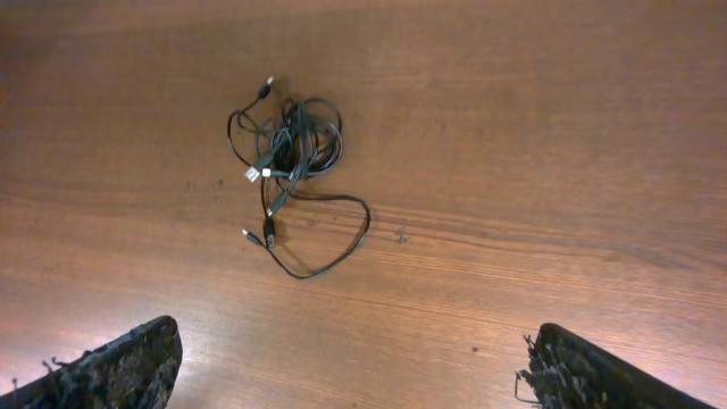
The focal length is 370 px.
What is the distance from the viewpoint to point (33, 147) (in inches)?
22.28

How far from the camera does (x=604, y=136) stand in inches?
13.87

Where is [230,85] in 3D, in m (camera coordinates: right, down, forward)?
(-0.170, -0.154, 0.480)

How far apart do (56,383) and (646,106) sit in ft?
1.467

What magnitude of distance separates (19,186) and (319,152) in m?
0.497

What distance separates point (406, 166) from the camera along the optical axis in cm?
40.1

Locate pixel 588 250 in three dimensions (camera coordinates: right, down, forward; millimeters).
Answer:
(214, 44, 343)

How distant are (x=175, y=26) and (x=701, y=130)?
24.83 inches

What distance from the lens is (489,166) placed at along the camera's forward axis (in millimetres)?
378

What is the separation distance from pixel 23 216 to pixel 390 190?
1.848 feet

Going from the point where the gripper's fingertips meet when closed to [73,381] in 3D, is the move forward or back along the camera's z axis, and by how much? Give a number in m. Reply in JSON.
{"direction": "back", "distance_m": 0.033}

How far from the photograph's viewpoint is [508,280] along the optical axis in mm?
359

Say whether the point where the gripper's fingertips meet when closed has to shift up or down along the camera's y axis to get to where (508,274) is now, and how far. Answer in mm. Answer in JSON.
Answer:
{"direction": "down", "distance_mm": 34}

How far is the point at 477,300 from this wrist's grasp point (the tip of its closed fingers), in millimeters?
299

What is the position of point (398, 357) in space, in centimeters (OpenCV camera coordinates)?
(3.9, 15.7, 37.7)

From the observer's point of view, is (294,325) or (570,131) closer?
(570,131)

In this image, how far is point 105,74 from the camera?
1.790 ft

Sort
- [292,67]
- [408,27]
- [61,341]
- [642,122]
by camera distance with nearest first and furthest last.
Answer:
[642,122] < [408,27] < [292,67] < [61,341]

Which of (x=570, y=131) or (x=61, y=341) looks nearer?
(x=570, y=131)

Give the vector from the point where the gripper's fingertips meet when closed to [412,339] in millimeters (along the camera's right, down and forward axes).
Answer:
(54, 103, 281)

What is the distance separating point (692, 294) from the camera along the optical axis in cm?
31.7

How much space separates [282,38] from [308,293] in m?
0.319

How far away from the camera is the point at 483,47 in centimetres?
39.6

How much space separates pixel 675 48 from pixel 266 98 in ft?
1.418

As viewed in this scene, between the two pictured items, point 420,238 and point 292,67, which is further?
point 292,67

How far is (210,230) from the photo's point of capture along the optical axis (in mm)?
458

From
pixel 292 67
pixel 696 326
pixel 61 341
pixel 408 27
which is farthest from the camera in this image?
pixel 61 341
